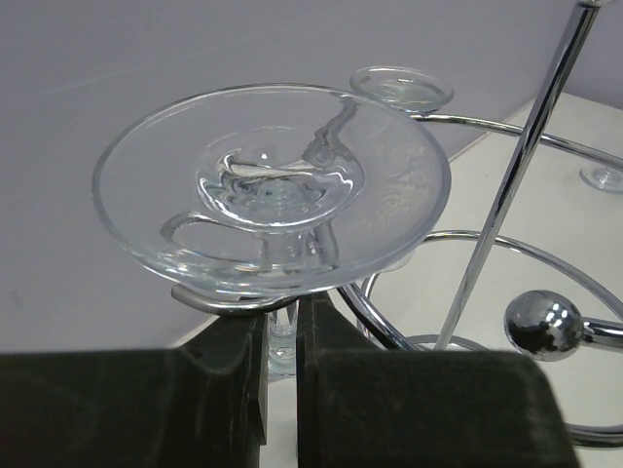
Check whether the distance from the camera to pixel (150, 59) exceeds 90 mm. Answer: Yes.
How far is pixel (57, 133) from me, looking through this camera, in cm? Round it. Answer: Roughly 20 cm.
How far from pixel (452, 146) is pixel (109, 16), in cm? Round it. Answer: Roughly 52 cm.
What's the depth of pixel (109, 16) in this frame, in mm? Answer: Roughly 187 mm.
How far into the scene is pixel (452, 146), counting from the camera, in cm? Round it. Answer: Roughly 59 cm.
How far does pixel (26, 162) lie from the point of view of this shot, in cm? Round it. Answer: Roughly 20 cm.
